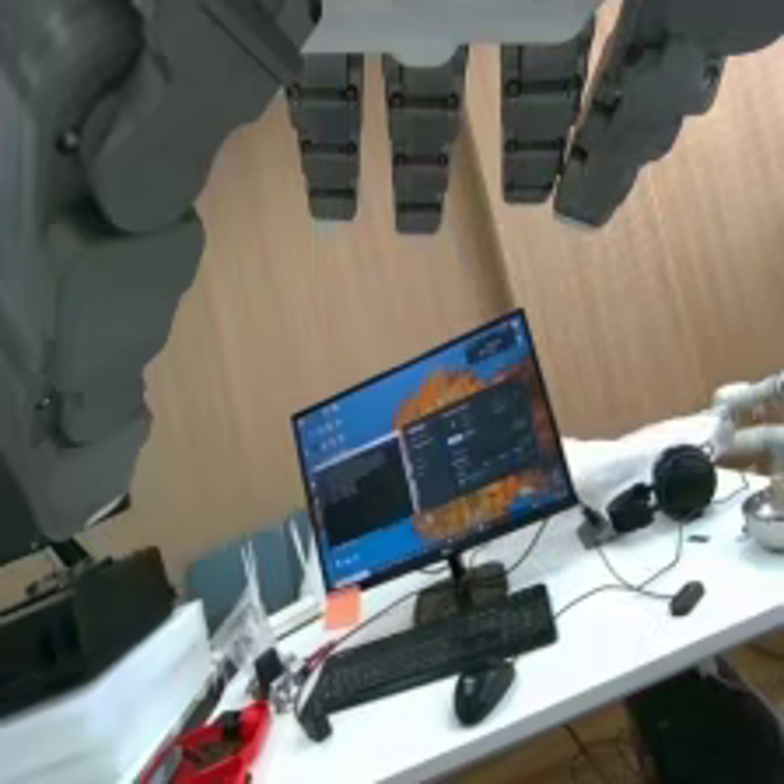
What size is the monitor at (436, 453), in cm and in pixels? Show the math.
Physical size ≈ 54.0 cm
Opposite edges: (309, 507), (548, 407)
Size in pixels = √((548 - 309)² + (507 - 407)²) = 259 px
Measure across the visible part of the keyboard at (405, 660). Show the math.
Physical size ≈ 42.5 cm
Opposite edges: (318, 690), (550, 612)
Size in pixels = √((550 - 318)² + (690 - 612)²) = 245 px
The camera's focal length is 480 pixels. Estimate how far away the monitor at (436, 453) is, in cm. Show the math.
Distance from the camera = focal length · physical size / size in pixels = 480 · 54.0 / 259 = 100.1 cm
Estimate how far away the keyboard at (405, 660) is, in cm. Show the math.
Distance from the camera = focal length · physical size / size in pixels = 480 · 42.5 / 245 = 83.3 cm
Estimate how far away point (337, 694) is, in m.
0.828
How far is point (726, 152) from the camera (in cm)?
258.6
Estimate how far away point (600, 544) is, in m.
0.980
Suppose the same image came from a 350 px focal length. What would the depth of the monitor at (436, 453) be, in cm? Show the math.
Distance from the camera = focal length · physical size / size in pixels = 350 · 54.0 / 259 = 73.0 cm
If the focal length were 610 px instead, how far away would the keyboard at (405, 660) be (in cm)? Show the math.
Distance from the camera = focal length · physical size / size in pixels = 610 · 42.5 / 245 = 105.8 cm
